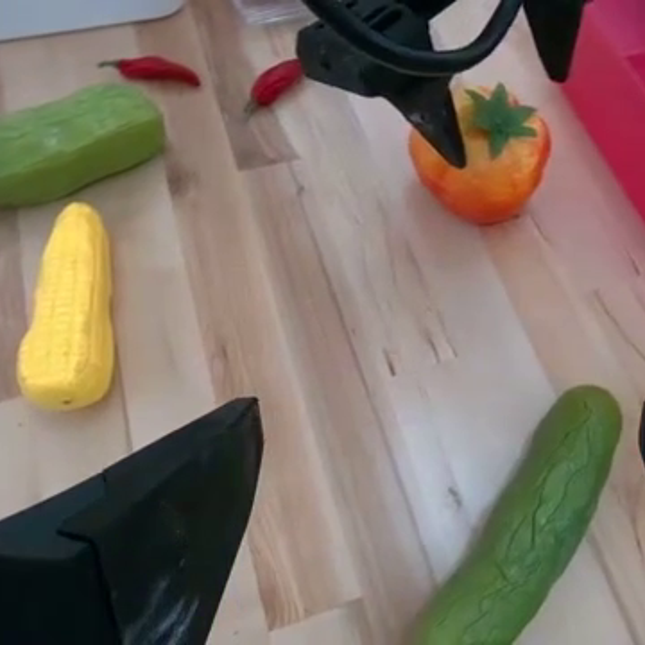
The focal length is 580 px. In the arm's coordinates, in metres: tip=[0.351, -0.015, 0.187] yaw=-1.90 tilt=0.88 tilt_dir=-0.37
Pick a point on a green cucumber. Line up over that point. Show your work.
Green cucumber: pixel (488, 601)
Where the gripper would land: (400, 565)
Gap right in the image ≈ 0.034 m
Gap up in the image ≈ -0.018 m
Image right, in the arm's axes = (cos(yaw), sin(yaw)) = (cos(-1.90), sin(-1.90)) = (-0.323, -0.946)
Image up, in the arm's axes = (-sin(yaw), cos(yaw)) = (0.946, -0.323)
Move = gap right × image right + gap up × image up = 0.034 × (-0.323, -0.946) + (-0.018) × (0.946, -0.323) = (-0.028, -0.026) m
Target = tip + move = (0.351, -0.015) + (-0.028, -0.026) = (0.323, -0.041) m
Distance to move = √((-0.028)² + (-0.026)²) = 0.038 m
Already lined up (within 0.02 m)? 0.038 ≥ 0.02, so no
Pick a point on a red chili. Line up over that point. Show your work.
Red chili: pixel (149, 68)
Where the gripper would land: (400, 565)
Gap right in the image ≈ -0.173 m
Gap up in the image ≈ 0.309 m
Image right, in the arm's axes = (cos(yaw), sin(yaw)) = (cos(-1.90), sin(-1.90)) = (-0.323, -0.946)
Image up, in the arm's axes = (-sin(yaw), cos(yaw)) = (0.946, -0.323)
Move = gap right × image right + gap up × image up = -0.173 × (-0.323, -0.946) + 0.309 × (0.946, -0.323) = (0.348, 0.064) m
Target = tip + move = (0.351, -0.015) + (0.348, 0.064) = (0.699, 0.049) m
Distance to move = √(0.348² + 0.064²) = 0.354 m
Already lined up (within 0.02 m)? 0.354 ≥ 0.02, so no
